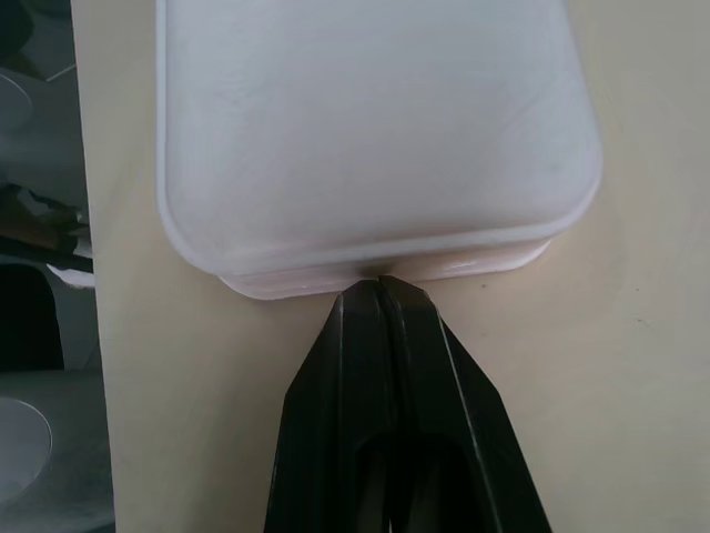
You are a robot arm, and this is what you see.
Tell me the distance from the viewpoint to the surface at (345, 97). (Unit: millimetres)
87 millimetres
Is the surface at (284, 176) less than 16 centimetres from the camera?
Yes
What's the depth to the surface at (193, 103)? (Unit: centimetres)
8.9 centimetres
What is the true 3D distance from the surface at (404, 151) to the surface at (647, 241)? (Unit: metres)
0.068 metres
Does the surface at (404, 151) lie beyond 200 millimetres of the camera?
No
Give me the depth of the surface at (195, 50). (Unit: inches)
3.6 inches
